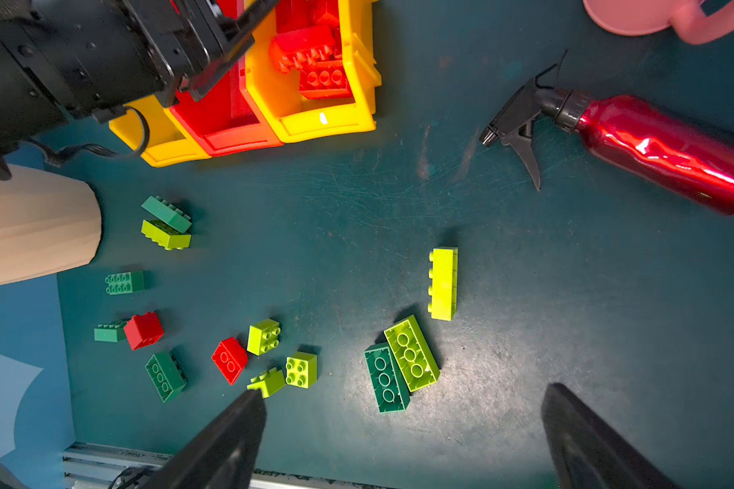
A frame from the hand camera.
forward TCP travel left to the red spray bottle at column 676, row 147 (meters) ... 0.146
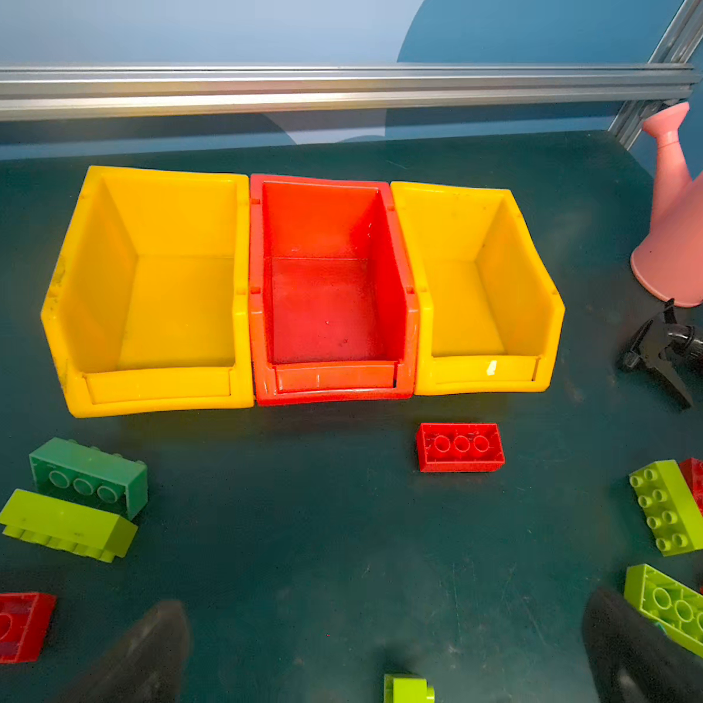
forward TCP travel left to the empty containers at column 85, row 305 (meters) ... 0.201
